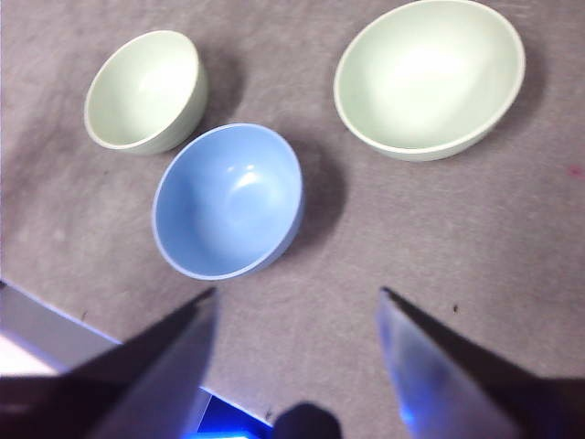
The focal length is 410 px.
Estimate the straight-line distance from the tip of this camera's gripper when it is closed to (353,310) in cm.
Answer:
20.4

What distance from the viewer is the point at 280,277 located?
1.183 feet

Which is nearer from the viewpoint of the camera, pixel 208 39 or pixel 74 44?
pixel 208 39

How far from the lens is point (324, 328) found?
33.1 cm

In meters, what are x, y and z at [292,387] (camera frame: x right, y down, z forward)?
(-0.005, 0.133, 0.324)

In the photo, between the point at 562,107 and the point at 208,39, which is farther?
the point at 208,39

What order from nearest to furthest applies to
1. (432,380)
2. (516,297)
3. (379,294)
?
(432,380)
(516,297)
(379,294)

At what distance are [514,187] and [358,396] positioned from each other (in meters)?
0.196

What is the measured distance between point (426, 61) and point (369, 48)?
0.175ft

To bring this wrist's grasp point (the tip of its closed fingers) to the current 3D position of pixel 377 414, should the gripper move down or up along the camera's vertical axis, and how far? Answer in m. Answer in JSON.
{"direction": "down", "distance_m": 0.115}

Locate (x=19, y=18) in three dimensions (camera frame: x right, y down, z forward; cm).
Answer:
(-44.8, -31.9, 65.5)

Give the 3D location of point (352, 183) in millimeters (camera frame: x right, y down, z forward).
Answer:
(47, -31, 367)

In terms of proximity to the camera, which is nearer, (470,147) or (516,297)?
(516,297)

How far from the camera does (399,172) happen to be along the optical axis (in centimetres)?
35.4

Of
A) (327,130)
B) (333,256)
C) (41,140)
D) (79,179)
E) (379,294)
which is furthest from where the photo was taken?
(41,140)

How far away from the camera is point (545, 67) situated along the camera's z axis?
0.341 m

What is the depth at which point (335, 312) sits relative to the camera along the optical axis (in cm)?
33.2

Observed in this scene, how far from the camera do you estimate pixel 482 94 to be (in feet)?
1.092

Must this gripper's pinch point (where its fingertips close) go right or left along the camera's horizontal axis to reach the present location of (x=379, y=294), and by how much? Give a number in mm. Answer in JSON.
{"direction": "right", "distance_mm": 63}

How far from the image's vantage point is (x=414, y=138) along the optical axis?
35.1 centimetres

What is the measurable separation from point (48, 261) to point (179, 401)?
0.436 metres

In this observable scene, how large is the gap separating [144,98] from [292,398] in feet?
1.172

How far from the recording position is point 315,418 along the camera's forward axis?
291 mm

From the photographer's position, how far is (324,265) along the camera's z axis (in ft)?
1.145

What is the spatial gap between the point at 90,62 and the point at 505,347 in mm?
577

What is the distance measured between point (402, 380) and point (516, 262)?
0.227 m

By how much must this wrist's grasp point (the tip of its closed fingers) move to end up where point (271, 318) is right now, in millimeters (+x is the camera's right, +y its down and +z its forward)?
(-23, 59, 216)
